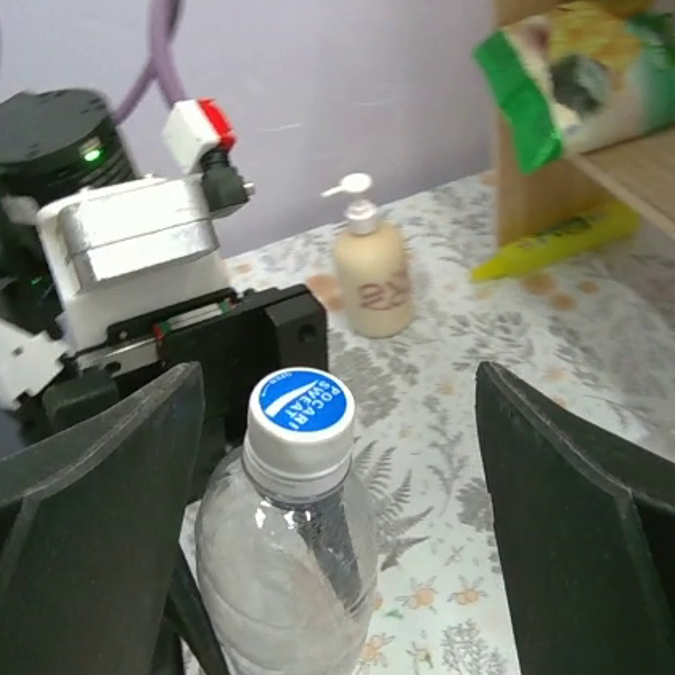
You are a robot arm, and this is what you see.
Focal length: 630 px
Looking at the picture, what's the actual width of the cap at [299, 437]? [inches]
about 1.1 in
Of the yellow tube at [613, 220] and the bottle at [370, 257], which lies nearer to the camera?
the bottle
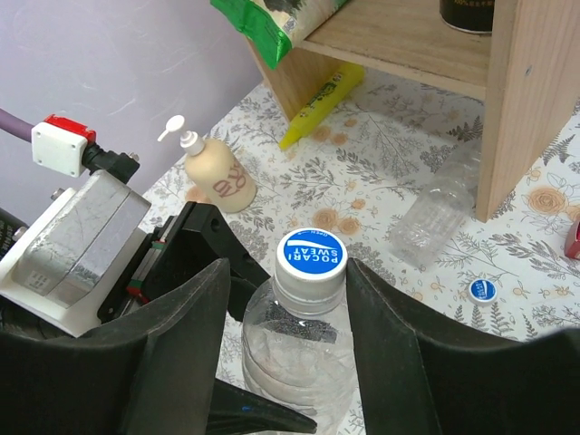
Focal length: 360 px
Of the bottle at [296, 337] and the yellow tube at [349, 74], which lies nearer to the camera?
the bottle
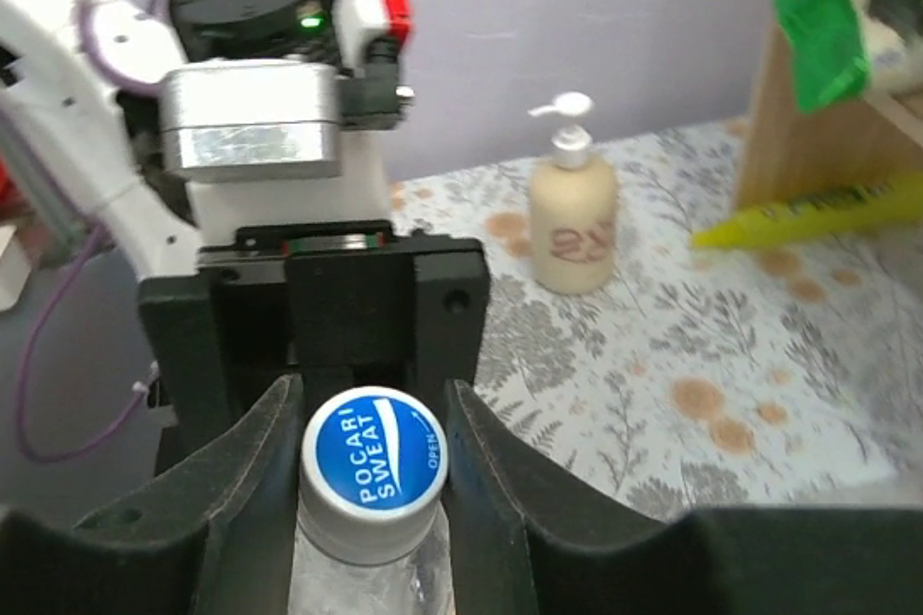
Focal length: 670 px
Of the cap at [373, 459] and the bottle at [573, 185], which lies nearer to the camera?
the cap
